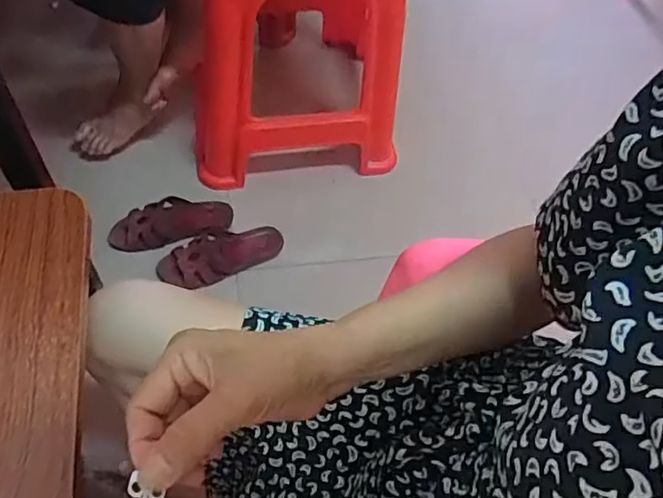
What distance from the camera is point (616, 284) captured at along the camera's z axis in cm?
25.4

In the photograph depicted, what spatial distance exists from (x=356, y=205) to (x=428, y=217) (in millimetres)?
190

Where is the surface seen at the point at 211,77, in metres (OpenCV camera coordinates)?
(-0.222, -0.316, 1.051)

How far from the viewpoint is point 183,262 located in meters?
0.99

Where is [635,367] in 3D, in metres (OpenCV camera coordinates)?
(0.121, 0.047, 0.238)

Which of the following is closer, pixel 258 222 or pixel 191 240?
pixel 191 240

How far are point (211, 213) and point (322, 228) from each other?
0.28 metres

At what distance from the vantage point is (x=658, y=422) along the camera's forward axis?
21.1 centimetres

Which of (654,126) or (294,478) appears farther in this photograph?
(294,478)

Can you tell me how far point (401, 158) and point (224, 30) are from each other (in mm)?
445

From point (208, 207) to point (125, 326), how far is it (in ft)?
1.89

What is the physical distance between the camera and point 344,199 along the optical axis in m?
1.22

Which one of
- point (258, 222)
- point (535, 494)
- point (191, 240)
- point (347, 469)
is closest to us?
point (535, 494)

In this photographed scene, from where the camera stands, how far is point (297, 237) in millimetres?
1249

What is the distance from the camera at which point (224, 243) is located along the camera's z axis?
3.297ft

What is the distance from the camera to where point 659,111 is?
283 mm

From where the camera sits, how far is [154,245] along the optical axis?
1034 mm

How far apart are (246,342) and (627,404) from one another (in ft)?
0.59

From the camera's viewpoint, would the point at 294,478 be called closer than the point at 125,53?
Yes

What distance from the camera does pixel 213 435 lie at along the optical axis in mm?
281

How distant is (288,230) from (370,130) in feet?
0.93

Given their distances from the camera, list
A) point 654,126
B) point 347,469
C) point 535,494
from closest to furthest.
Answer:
point 535,494
point 654,126
point 347,469

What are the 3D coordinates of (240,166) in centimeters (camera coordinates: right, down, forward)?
(-17.6, -15.8, 110.5)
